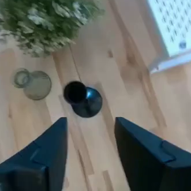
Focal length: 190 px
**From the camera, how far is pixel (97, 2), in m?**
The depth is 0.302m.

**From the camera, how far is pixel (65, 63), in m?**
The depth is 0.433m.

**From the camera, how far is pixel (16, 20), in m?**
The depth is 0.276m.

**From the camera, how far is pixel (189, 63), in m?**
The depth is 0.420m.

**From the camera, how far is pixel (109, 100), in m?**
The depth is 0.418m.

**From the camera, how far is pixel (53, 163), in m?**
The depth is 0.063m.

